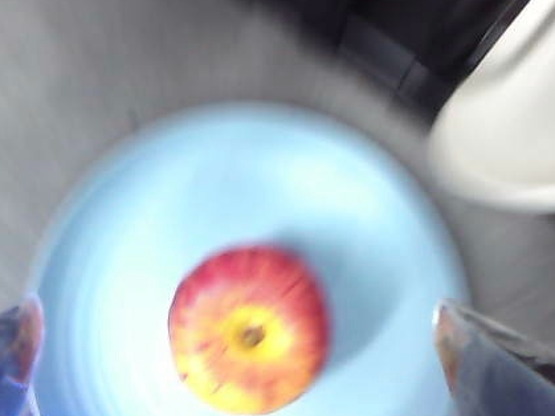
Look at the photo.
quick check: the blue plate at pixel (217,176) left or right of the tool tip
Left.
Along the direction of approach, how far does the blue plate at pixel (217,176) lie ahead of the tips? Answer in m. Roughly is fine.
0.17 m.
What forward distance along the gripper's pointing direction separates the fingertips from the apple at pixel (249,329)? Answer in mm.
83 mm.
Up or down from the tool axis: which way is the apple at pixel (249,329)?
Down.
